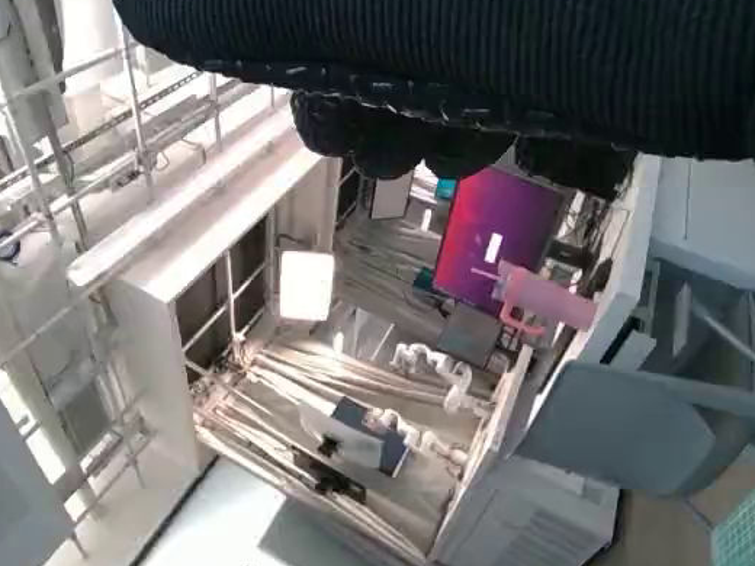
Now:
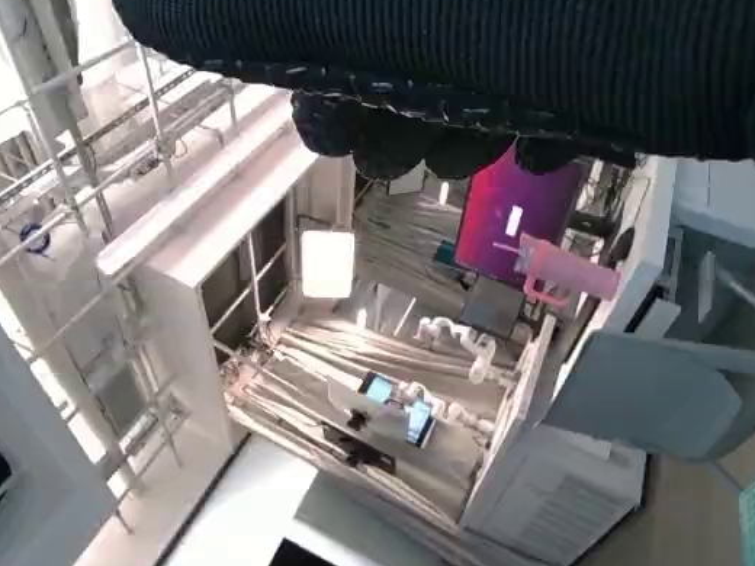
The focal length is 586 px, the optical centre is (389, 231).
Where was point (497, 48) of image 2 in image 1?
on the gripper
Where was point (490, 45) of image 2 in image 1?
on the gripper
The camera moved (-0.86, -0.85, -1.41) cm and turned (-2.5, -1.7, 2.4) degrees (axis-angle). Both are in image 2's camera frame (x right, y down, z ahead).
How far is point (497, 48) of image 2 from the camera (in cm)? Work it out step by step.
Match in image 1: it moves with the camera, so can't triangulate
Estimated depth ≈ 6.3 cm
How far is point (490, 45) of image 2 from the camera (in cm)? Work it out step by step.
Match in image 1: it moves with the camera, so can't triangulate
Estimated depth ≈ 6.3 cm
